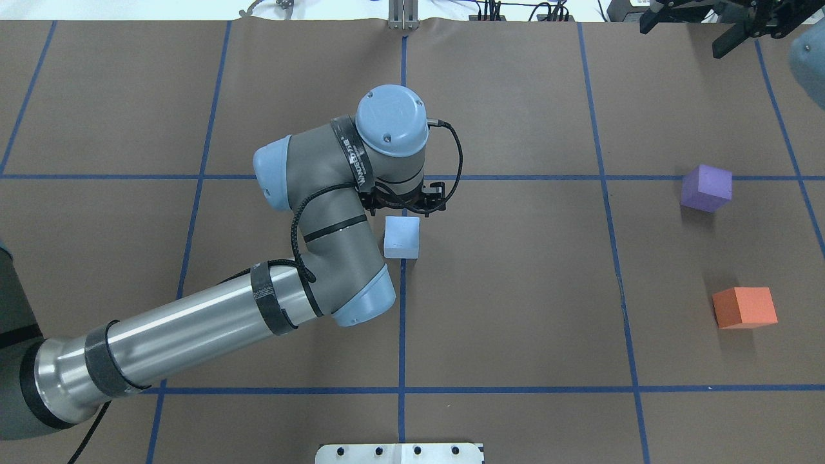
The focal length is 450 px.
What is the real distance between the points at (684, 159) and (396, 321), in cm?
67.5
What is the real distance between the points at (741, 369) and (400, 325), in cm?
59.6
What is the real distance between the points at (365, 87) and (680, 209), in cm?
69.0
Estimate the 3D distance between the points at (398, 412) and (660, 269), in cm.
54.0
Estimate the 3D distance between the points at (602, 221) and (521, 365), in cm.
32.3
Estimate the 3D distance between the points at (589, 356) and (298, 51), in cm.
86.8
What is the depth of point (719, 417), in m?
0.75
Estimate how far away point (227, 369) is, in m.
0.77
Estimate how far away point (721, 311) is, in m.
0.80
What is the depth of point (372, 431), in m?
0.74
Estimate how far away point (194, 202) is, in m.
0.87
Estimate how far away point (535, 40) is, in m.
1.02
